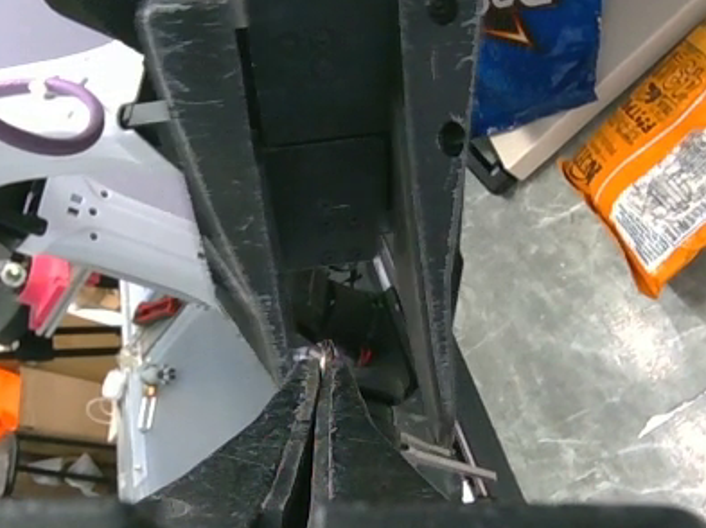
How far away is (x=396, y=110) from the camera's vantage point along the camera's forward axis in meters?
0.190

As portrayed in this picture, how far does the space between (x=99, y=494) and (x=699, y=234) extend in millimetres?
2302

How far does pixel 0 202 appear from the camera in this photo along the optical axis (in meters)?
0.474

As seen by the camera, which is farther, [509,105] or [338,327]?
[338,327]

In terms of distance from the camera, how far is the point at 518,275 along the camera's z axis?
1.958 ft

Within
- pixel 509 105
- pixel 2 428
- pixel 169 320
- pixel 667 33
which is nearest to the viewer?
pixel 667 33

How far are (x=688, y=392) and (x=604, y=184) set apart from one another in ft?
0.514

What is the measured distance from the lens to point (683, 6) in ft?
1.709

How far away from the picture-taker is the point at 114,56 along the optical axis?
359mm

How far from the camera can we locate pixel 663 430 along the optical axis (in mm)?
460

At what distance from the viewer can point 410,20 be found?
0.569 ft

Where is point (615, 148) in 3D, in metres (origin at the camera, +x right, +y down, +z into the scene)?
(0.192, -0.085, 0.521)

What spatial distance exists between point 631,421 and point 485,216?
237 millimetres

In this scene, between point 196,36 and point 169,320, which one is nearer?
point 196,36

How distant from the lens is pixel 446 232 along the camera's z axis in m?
0.188

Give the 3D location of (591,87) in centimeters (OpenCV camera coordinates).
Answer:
(18.7, -13.8, 55.8)

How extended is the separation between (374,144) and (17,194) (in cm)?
36.9

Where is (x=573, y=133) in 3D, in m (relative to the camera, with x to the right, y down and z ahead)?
(0.182, -0.107, 0.584)

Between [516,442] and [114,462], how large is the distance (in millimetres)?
2177

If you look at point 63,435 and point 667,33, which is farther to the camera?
point 63,435

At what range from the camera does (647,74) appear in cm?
54.1

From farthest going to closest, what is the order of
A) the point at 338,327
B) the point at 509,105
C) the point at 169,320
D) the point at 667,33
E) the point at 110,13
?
1. the point at 169,320
2. the point at 338,327
3. the point at 509,105
4. the point at 667,33
5. the point at 110,13

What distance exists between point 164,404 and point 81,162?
69.7 cm
